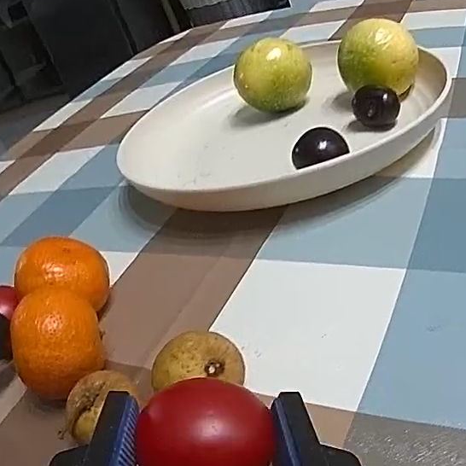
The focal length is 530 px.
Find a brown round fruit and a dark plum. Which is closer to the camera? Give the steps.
Brown round fruit: at (199, 354), depth ≈ 15.3 cm
Dark plum: at (322, 142), depth ≈ 23.1 cm
Depths: 15.3 < 23.1
Closer to the camera: brown round fruit
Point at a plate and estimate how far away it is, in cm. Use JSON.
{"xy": [203, 150], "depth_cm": 32.1}
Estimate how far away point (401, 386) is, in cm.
14.8
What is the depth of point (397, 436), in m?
0.14
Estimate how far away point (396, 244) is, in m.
0.20
